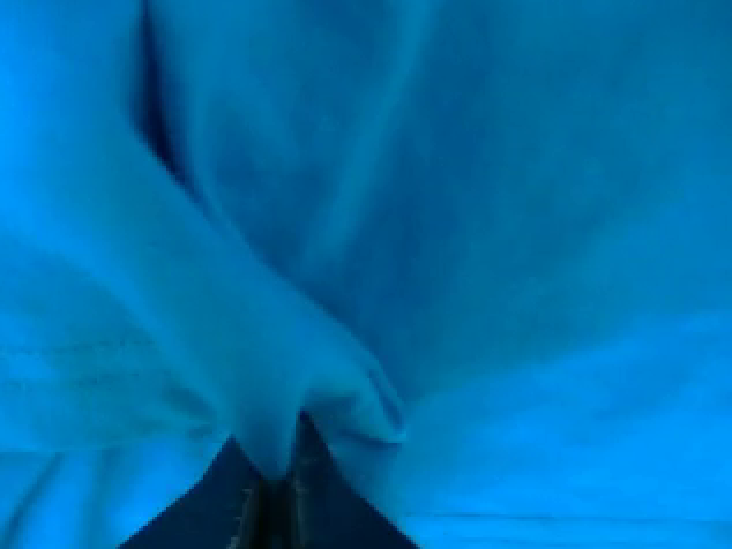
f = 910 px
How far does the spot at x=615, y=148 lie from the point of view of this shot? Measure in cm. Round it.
approximately 13 cm
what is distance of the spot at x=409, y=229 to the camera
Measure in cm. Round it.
approximately 13 cm
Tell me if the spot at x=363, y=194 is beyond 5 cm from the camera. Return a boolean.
true
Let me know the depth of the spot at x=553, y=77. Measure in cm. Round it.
approximately 12 cm
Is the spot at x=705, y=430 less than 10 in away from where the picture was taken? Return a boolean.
true
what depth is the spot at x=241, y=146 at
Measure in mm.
approximately 118 mm
